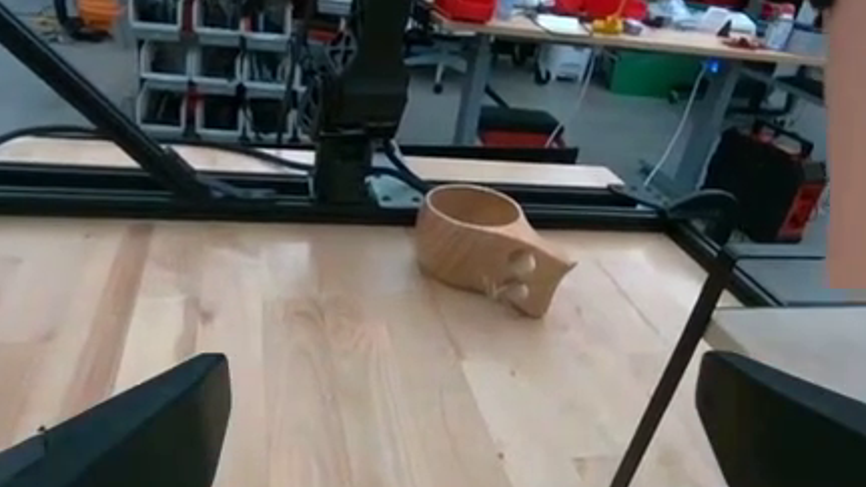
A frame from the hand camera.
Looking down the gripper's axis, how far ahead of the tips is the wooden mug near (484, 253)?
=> 407 mm or so.
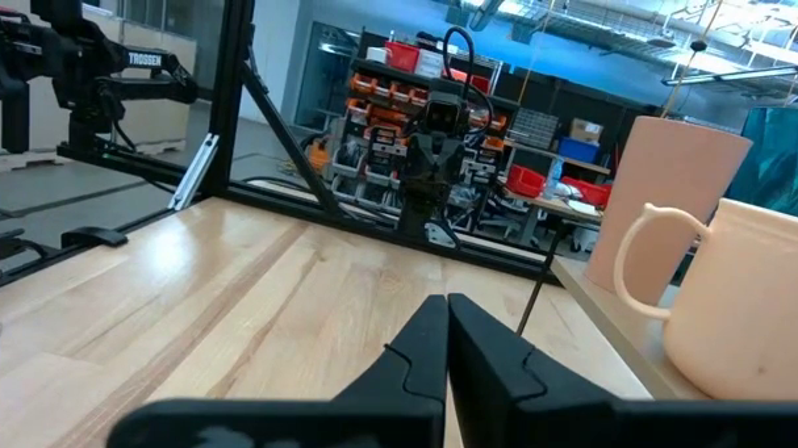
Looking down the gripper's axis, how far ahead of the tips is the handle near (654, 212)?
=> 115 mm or so.
